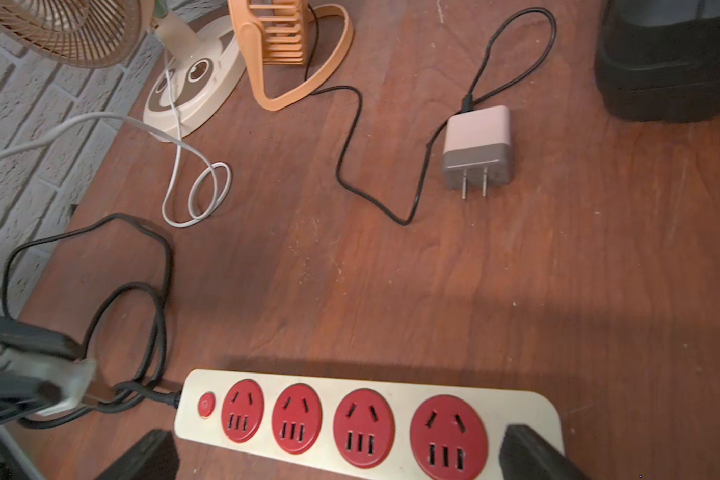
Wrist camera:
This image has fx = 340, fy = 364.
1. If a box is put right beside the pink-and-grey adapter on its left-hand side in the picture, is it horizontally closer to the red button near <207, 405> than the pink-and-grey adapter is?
Yes
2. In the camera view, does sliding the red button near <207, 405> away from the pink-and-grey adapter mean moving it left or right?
Left
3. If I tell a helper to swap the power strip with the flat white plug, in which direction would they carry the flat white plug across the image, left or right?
Right
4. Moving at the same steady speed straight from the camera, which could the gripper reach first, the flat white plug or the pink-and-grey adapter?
The flat white plug
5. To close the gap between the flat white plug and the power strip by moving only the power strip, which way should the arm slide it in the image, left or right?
Left
